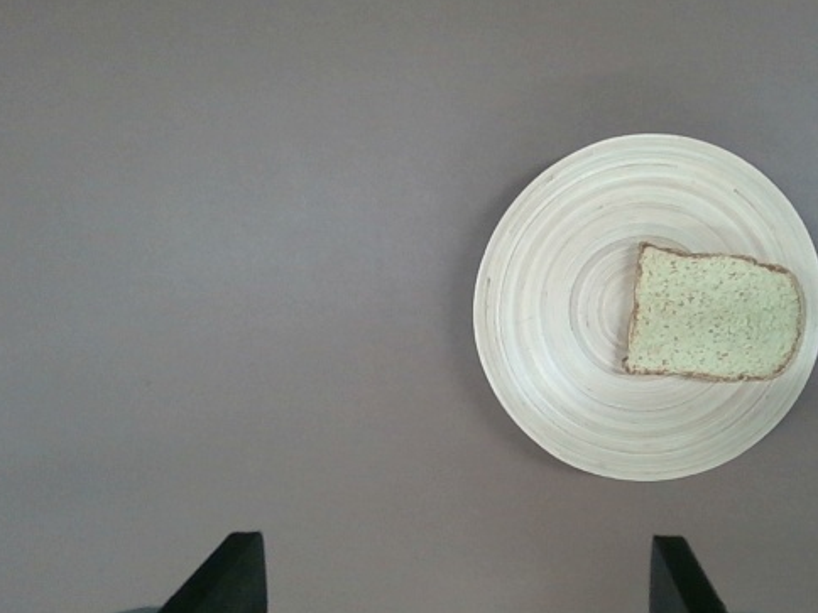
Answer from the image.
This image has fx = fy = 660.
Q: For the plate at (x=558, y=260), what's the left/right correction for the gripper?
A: 0.063 m to the right
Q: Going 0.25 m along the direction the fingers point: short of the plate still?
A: yes
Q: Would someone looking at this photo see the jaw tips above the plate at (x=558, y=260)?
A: no
